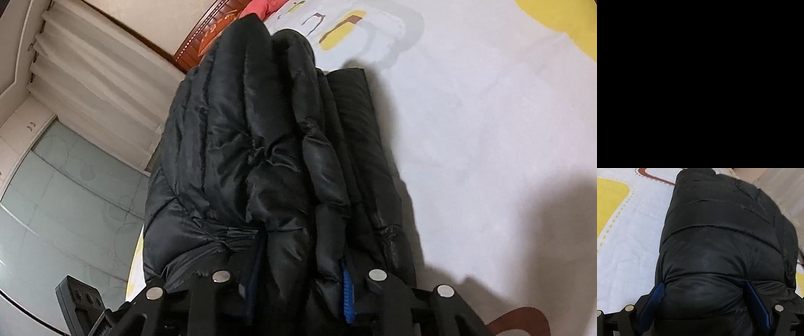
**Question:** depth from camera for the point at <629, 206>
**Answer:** 17.1 cm.

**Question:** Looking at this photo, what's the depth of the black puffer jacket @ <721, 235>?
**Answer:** 11.5 cm.

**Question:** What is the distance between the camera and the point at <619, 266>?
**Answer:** 11.7 cm.

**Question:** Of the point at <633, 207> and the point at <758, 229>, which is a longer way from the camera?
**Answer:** The point at <633, 207>.

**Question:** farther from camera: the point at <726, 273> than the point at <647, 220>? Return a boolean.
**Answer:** False

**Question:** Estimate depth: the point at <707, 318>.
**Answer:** 8.2 cm.

